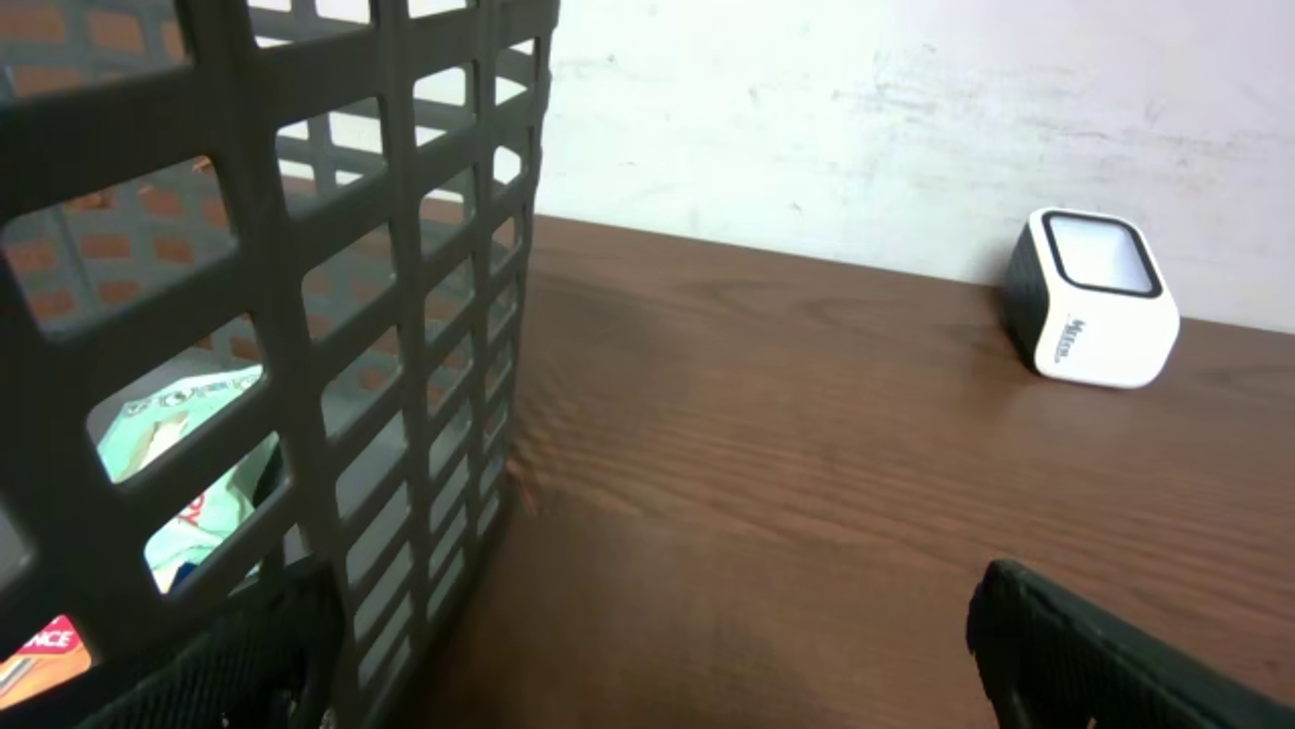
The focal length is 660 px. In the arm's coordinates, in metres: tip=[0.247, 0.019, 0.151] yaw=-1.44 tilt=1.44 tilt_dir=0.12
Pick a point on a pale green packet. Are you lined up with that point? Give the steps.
Pale green packet: at (158, 418)
Spot straight below the gripper: below the image
Error right in the image ≈ -0.202 m
Error up in the image ≈ 0.160 m
Image right, in the arm's axes = (cos(yaw), sin(yaw)) = (cos(-1.44), sin(-1.44)) = (0.130, -0.991)
Image up, in the arm's axes = (-sin(yaw), cos(yaw)) = (0.991, 0.130)
Move = error right × image right + error up × image up = -0.202 × (0.130, -0.991) + 0.160 × (0.991, 0.130) = (0.132, 0.221) m
Target = tip + move = (0.247, 0.019) + (0.132, 0.221) = (0.379, 0.240) m
Length of the move = √(0.132² + 0.221²) = 0.257 m
Lined up (within 0.02 m)? 0.257 ≥ 0.02, so no
